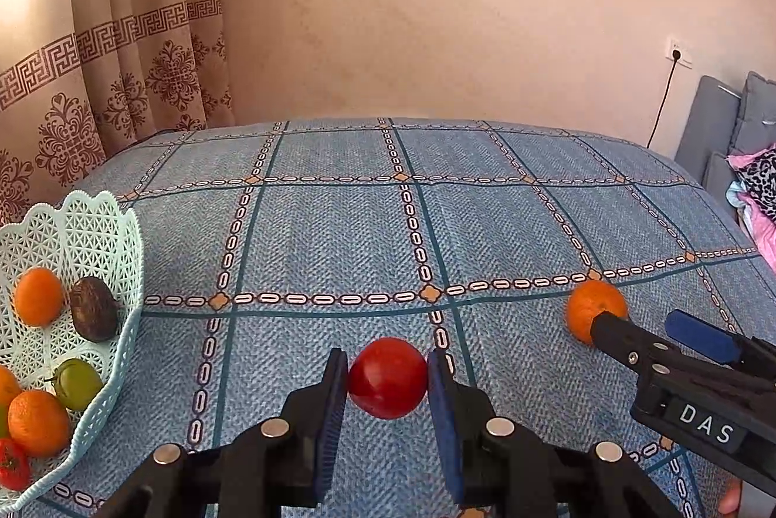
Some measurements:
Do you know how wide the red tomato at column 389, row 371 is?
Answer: 2.6 cm.
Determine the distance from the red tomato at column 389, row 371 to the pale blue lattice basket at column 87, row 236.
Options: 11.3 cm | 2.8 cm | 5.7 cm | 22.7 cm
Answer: 22.7 cm
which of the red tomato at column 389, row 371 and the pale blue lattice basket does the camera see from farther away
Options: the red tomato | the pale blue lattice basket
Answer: the pale blue lattice basket
